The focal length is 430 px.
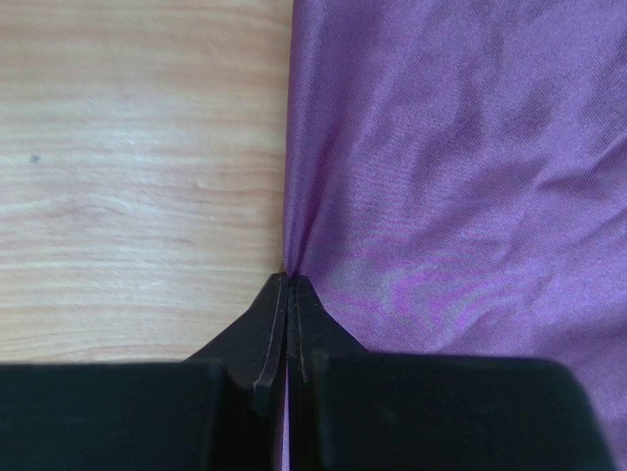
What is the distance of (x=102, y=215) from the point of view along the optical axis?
13.6cm

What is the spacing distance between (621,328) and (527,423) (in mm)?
175

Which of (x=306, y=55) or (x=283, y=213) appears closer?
(x=306, y=55)

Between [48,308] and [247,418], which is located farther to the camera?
[48,308]

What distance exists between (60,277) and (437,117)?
0.14 metres

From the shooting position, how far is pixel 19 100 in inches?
4.71

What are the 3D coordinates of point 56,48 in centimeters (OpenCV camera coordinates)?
(-7.1, -5.2, 11.5)

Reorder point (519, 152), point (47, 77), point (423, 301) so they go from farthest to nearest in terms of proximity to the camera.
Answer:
point (423, 301), point (519, 152), point (47, 77)

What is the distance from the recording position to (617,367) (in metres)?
0.18

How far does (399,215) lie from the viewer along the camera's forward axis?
0.14 m

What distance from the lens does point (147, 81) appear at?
0.395 ft

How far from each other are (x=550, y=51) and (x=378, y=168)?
0.06 meters

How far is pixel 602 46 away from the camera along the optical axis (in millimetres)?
129

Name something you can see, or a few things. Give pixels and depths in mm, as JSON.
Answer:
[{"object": "napkin", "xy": [509, 144], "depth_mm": 139}]

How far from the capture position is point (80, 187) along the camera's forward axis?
0.13 meters

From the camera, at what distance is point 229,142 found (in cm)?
13.0

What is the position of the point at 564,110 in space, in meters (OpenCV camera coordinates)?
(0.076, -0.038, 0.136)

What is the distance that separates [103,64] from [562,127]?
0.454ft
